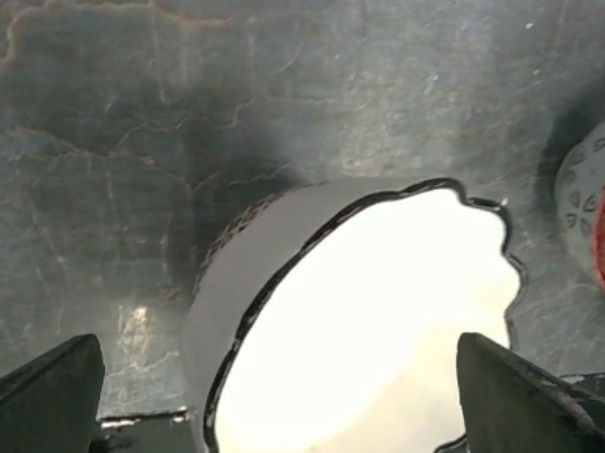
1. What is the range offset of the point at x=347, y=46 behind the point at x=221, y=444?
96 millimeters
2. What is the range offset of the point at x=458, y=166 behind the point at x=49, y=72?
112 millimeters
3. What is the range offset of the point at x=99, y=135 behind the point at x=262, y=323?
68 millimeters
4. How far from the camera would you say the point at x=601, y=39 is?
354 millimeters
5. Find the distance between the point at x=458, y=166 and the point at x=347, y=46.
98 millimeters
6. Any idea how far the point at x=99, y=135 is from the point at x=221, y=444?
128 millimeters
